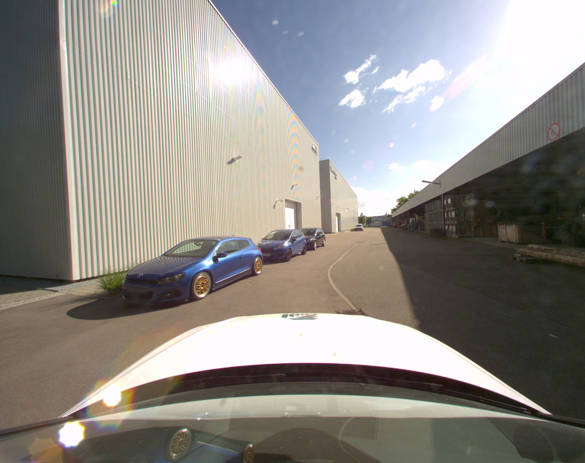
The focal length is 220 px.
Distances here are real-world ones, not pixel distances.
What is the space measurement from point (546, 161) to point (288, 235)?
1896 centimetres

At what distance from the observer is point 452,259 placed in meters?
7.96

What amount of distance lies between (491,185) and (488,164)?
17.7m

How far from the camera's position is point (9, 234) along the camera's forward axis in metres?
7.99

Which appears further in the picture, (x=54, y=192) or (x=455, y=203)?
(x=455, y=203)

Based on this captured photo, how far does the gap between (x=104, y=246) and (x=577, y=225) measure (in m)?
17.8

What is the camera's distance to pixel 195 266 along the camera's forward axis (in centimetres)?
484

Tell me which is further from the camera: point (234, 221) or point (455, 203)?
point (455, 203)

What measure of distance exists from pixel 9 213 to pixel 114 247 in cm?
420

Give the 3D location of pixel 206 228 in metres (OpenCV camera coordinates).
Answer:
(-4.85, -0.09, 11.80)

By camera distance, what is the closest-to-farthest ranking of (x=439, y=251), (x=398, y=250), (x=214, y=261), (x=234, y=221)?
(x=214, y=261)
(x=439, y=251)
(x=398, y=250)
(x=234, y=221)

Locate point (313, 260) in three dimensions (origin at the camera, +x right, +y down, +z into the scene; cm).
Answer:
(80, 139, 1010)

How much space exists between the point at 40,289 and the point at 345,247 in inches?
581

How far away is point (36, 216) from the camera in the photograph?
7.22m

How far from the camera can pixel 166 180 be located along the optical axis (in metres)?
9.68

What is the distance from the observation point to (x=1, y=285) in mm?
6919

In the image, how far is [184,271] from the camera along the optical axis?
184 inches

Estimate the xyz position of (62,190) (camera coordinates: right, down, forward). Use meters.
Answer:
(-7.15, -1.18, 6.67)

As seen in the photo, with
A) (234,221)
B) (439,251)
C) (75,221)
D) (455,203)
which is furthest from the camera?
(455,203)

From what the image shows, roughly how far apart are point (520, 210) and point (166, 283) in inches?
1625

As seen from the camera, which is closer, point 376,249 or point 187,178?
point 187,178

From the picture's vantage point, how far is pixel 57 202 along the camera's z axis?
22.2ft

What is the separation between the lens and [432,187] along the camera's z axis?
78.0 feet
